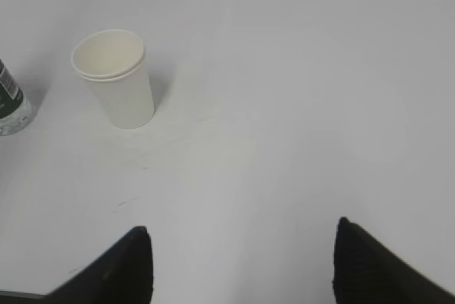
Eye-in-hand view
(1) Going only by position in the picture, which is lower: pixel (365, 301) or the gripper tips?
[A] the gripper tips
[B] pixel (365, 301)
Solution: B
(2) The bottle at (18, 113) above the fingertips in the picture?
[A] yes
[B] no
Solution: A
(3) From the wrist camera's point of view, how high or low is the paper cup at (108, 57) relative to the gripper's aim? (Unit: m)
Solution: Up by 0.015 m.
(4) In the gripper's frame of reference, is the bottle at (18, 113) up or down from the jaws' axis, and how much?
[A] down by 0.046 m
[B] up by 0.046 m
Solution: A
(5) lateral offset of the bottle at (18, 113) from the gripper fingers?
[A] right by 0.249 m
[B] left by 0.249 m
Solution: B
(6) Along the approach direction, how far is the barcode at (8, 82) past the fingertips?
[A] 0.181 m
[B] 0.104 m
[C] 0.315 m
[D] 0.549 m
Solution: C
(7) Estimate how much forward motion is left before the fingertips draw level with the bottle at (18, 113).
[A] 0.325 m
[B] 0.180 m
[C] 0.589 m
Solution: A
